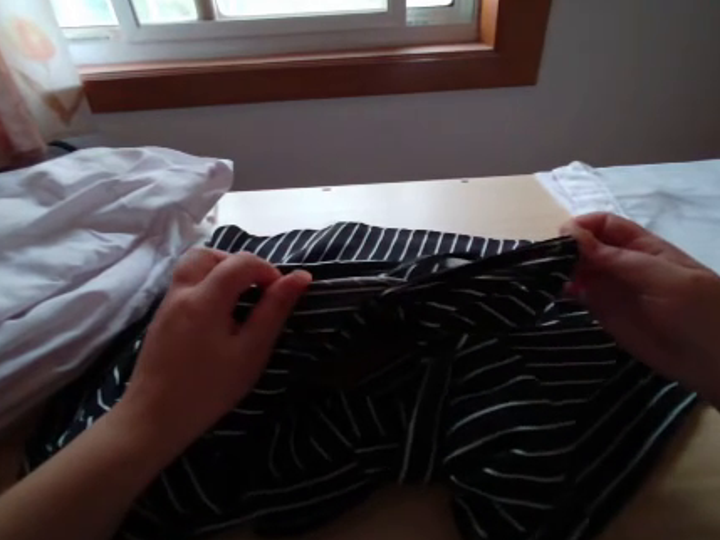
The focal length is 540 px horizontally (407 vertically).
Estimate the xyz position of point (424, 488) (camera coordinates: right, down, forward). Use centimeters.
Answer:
(3.3, 14.9, 28.7)

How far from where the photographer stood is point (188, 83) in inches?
40.36

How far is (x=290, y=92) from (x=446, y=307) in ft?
3.103

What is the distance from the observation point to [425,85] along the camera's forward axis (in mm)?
1109

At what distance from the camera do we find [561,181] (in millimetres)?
638

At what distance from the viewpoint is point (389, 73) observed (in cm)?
108.0

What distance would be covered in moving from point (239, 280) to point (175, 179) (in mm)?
255

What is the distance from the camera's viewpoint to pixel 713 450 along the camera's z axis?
0.324 m

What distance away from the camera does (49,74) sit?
0.943 meters

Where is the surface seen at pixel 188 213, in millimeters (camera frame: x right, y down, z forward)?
(-173, -77, 536)

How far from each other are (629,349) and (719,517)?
0.393 ft

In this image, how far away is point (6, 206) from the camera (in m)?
0.424

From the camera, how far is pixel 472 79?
1.088 meters

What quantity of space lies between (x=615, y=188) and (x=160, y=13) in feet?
5.478

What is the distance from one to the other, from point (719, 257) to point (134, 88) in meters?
1.043

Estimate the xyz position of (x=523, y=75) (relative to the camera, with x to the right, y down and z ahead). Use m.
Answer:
(0.344, -0.547, 1.096)

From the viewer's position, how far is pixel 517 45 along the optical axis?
41.57 inches
